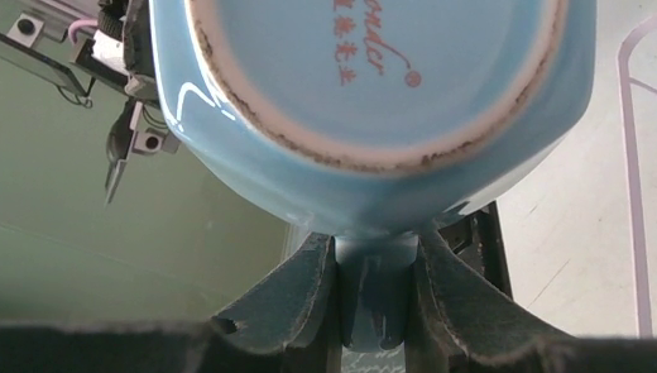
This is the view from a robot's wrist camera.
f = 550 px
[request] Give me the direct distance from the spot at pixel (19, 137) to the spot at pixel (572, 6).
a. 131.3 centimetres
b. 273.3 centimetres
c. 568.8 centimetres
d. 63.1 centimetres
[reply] a.
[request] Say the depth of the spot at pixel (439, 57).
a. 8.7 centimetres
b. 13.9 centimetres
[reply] a.
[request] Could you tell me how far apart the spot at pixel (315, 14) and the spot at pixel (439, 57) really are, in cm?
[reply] 2.1 centimetres
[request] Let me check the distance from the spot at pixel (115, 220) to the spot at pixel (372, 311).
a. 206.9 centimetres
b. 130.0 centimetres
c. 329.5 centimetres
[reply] b.
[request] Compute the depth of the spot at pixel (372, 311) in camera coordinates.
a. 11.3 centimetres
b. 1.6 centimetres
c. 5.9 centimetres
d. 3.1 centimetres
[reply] a.
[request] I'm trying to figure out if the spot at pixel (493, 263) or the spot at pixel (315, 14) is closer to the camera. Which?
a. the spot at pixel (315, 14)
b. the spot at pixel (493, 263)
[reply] a.
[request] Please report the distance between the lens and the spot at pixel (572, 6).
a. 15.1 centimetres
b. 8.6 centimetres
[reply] b.
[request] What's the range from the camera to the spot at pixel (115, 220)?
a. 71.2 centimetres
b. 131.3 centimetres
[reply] b.
